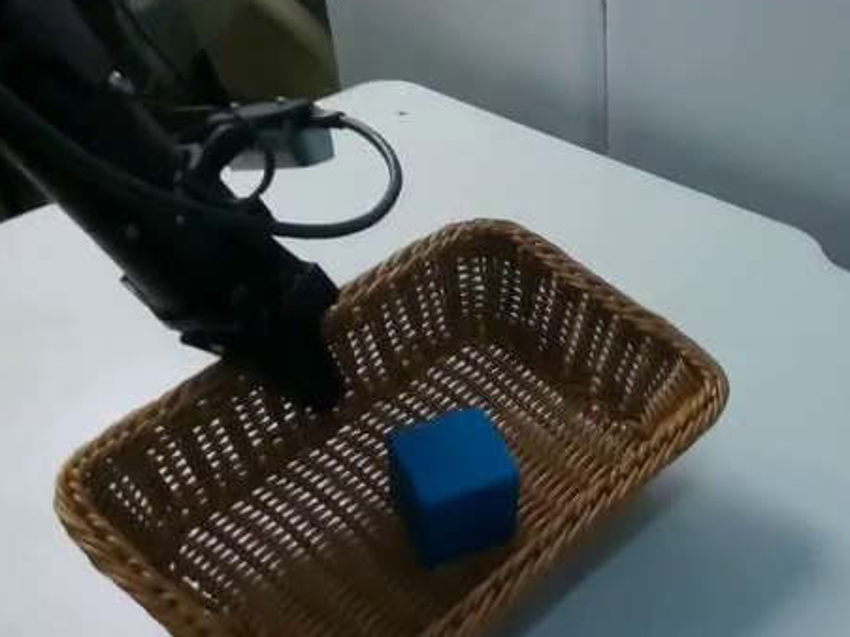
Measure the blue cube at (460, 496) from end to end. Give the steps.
Actual span ≈ 7.1 cm
Endpoints: (434, 419), (479, 551)
Span in pixels = √((479 - 434)² + (551 - 419)²) = 139 px
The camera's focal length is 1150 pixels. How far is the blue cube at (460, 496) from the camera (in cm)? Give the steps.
Depth = focal length · actual span / span in pixels = 1150 · 7.1 / 139 = 58.7 cm
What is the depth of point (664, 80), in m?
0.961
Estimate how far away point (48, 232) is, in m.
0.875
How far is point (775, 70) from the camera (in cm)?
87.7
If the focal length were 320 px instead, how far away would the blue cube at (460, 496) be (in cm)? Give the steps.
Depth = focal length · actual span / span in pixels = 320 · 7.1 / 139 = 16.3 cm
